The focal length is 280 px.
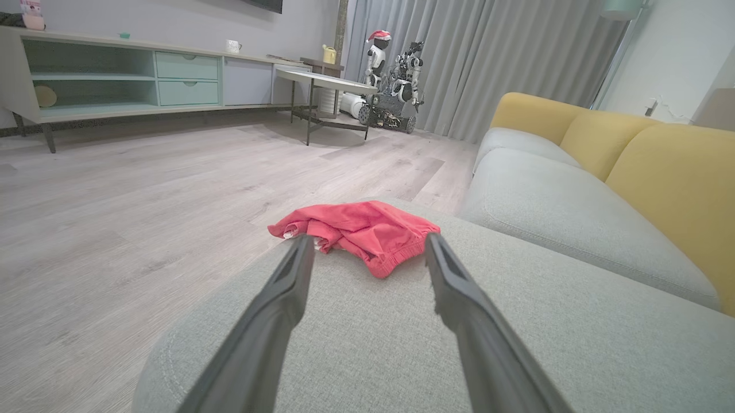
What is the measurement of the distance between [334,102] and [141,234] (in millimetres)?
2743

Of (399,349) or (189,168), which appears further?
(189,168)

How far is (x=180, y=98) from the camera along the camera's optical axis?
167.7 cm

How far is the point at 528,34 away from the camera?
119.11 inches

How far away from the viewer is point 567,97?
10.131ft

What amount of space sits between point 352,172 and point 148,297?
127.1 centimetres

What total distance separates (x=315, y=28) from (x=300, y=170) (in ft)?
7.517

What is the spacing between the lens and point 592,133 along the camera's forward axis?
69.72 inches

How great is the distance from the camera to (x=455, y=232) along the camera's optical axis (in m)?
0.472

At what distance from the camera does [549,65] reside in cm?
305.0

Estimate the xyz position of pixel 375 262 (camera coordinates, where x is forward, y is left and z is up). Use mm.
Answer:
(317, -9, -49)

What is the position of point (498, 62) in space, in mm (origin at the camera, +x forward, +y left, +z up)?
(3232, -1524, 1839)

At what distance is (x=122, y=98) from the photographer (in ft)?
5.116

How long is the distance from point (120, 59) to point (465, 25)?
11.006 feet

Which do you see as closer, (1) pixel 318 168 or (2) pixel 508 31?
(1) pixel 318 168

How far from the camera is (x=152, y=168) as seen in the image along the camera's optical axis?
1.276 meters

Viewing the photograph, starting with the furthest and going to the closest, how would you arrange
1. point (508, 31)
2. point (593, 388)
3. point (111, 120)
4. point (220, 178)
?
point (508, 31) → point (111, 120) → point (220, 178) → point (593, 388)

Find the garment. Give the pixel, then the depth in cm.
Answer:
[359, 232], 34.1 cm
